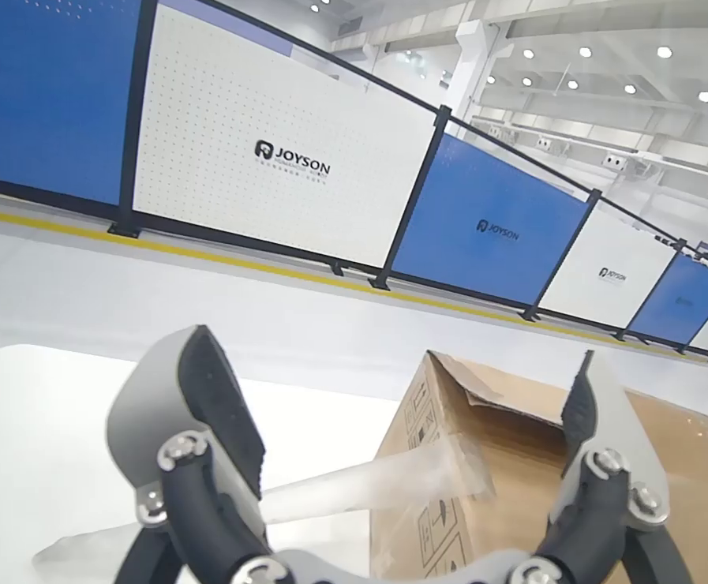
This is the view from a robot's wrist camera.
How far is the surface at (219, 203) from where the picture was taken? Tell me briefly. From where the picture was taken, the surface at (219, 203) is about 215.8 centimetres away.
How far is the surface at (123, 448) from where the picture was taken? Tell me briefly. From where the picture was taken, the surface at (123, 448) is about 8.7 centimetres away.
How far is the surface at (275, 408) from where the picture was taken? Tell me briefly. From where the picture was taken, the surface at (275, 408) is about 44.2 centimetres away.
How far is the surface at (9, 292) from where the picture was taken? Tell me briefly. From where the picture was taken, the surface at (9, 292) is about 139.5 centimetres away.
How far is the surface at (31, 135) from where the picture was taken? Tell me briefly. From where the picture was taken, the surface at (31, 135) is about 178.2 centimetres away.
